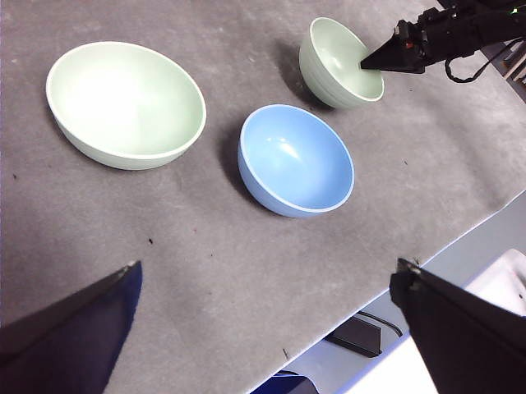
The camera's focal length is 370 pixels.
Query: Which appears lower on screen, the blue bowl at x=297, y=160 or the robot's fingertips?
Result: the robot's fingertips
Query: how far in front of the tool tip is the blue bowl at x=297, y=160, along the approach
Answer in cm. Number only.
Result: 32.6
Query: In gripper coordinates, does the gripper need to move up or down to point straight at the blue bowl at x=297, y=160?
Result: down
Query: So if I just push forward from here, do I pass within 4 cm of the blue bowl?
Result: nope
